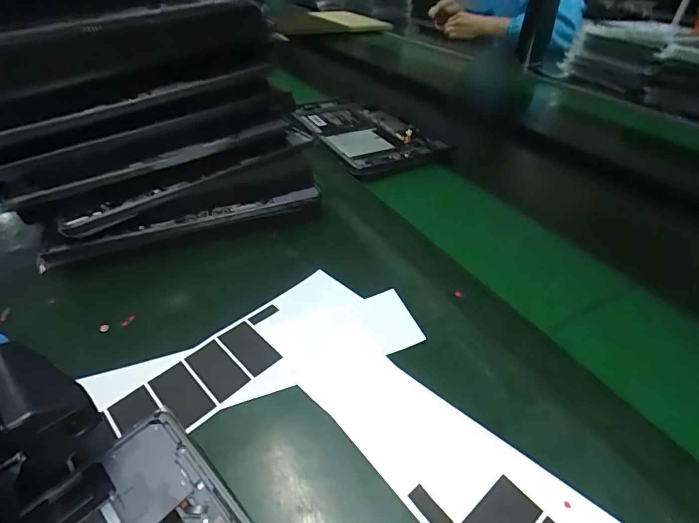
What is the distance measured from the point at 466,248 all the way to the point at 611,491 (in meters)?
0.37

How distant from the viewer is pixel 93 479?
0.654 feet

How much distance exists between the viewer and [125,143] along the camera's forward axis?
0.34 meters

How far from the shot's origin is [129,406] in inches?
10.29

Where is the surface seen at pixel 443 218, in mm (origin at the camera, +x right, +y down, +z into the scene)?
(131, -59, 546)

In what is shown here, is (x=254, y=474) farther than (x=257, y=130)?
No

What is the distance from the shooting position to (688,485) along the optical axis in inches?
8.47

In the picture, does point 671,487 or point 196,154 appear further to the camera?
point 196,154

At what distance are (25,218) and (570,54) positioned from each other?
3.630 feet

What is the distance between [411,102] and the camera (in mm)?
837

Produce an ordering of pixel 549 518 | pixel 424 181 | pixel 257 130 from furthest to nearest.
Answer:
pixel 424 181
pixel 257 130
pixel 549 518

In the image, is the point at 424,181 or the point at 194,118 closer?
the point at 194,118

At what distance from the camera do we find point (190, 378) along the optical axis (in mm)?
275

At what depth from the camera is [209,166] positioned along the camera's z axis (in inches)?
14.99

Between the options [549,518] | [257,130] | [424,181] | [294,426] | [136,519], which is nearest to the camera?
[136,519]

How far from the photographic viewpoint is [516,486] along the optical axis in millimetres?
220

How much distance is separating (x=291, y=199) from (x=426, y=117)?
588 millimetres

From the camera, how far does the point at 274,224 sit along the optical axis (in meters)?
0.39

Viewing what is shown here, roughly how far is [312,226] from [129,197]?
0.548 feet

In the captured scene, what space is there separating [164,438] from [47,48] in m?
0.28

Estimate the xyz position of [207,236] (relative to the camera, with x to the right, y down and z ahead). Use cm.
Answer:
(-13.5, -2.4, 37.7)

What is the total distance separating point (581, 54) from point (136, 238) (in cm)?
102.3

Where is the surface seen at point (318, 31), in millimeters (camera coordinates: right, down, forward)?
(-97, -733, 1255)
